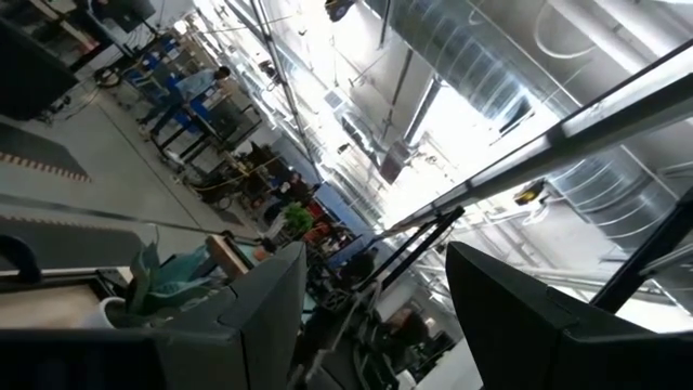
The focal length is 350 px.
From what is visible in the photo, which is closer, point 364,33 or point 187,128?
point 364,33

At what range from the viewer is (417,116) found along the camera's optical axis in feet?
11.815

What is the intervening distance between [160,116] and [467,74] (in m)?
4.517

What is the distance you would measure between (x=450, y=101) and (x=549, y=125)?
1119 mm

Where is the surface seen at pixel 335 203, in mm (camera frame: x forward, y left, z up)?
(5336, 205, -78)

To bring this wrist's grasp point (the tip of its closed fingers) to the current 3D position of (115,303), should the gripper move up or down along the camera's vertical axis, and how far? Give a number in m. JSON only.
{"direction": "down", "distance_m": 0.160}

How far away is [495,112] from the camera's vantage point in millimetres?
2300

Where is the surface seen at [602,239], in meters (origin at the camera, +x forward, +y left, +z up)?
(2.901, -2.119, -0.350)

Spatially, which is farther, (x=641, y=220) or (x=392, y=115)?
(x=392, y=115)

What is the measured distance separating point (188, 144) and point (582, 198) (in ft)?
16.307

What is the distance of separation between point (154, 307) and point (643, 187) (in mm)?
2394

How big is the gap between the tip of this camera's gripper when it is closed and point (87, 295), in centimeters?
78.2

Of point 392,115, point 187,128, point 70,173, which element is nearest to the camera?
point 70,173

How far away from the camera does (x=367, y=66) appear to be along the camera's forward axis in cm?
404.9

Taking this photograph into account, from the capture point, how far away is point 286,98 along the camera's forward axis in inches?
210.46

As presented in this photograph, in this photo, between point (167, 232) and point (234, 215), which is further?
point (234, 215)

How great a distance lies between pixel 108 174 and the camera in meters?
3.459

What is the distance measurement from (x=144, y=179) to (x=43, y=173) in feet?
4.973

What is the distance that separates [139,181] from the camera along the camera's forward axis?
395.6 cm

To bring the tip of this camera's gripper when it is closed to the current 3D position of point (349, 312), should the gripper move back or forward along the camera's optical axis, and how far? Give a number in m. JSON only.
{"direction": "forward", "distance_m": 0.333}

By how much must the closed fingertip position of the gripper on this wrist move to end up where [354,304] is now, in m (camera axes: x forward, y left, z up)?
(0.359, 0.002, -0.124)

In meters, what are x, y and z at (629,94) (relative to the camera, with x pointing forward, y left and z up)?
(1.168, -0.945, 0.347)

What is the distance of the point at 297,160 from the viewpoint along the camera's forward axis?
545.9 centimetres

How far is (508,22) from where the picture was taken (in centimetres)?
211.6

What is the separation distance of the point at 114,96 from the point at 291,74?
259.1cm

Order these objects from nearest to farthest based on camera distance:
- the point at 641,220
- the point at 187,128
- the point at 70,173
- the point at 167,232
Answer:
the point at 641,220, the point at 70,173, the point at 167,232, the point at 187,128

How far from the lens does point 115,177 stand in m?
3.549
